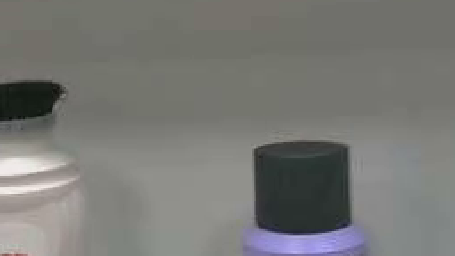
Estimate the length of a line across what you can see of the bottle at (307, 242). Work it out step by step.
Real span ≈ 4.1 cm
Edge pixels: (244, 242), (365, 242)
Span in the image = 365 − 244 = 121 px
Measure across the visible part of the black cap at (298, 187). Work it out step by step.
Real span ≈ 3.1 cm
Edge pixels: (257, 189), (349, 186)
Span in the image = √((349 − 257)² + (189 − 186)²) = 92 px
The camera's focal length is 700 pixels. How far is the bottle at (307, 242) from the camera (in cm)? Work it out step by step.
Distance from the camera = focal length × real span / span in the image = 700 × 4.1 / 121 = 23.7 cm
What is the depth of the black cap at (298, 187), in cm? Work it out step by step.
Distance from the camera = focal length × real span / span in the image = 700 × 3.1 / 92 = 23.6 cm
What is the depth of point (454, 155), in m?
0.30
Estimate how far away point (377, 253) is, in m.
0.30
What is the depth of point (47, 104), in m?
0.25
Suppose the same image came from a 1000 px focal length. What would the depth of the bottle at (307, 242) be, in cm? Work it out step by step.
Distance from the camera = focal length × real span / span in the image = 1000 × 4.1 / 121 = 33.9 cm
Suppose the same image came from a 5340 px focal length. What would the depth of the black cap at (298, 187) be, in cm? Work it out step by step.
Distance from the camera = focal length × real span / span in the image = 5340 × 3.1 / 92 = 179.9 cm
